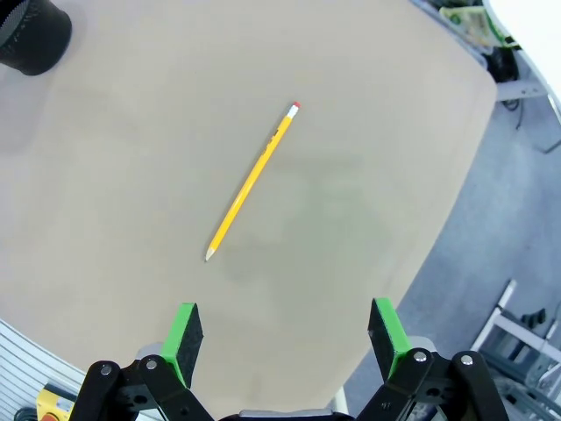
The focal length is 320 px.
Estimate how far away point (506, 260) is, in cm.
155.5
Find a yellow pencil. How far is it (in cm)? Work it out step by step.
Position in the image: (287, 120)
Opposite edges: (205, 258), (297, 102)
Apparent size = √((297 - 205)² + (258 - 102)²) = 181 px
Physical size ≈ 18.2 cm
Depth = focal length · physical size / apparent size = 320 · 18.2 / 181 = 32.2 cm
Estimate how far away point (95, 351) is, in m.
0.319
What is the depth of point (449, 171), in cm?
35.2
